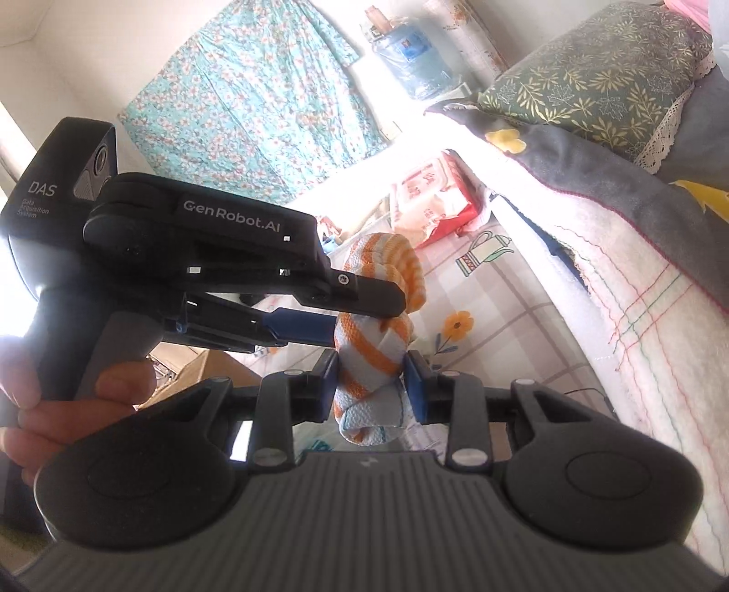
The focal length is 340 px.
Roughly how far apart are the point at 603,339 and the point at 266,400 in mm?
205

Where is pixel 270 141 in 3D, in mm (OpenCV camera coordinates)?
(-534, -735, 1689)

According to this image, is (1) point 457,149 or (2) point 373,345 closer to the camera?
(2) point 373,345

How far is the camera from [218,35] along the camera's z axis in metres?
1.326

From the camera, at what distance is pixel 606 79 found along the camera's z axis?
0.772 ft

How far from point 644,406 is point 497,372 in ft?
0.406

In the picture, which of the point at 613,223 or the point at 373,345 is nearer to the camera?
the point at 373,345

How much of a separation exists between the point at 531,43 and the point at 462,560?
2.058m

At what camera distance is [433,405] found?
0.090m

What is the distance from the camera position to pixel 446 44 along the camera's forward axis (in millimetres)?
1335

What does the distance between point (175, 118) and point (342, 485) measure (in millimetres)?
2085

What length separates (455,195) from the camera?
36.9 cm

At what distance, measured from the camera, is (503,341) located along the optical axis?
0.256m

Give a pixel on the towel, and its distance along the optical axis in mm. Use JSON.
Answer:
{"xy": [372, 364], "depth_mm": 127}

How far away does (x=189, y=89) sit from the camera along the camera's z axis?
1476 mm

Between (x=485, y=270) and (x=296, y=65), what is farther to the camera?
(x=296, y=65)

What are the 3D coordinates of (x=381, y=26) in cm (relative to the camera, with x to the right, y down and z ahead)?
(5.7, -113.7, 123.6)

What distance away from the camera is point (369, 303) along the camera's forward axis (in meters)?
0.136
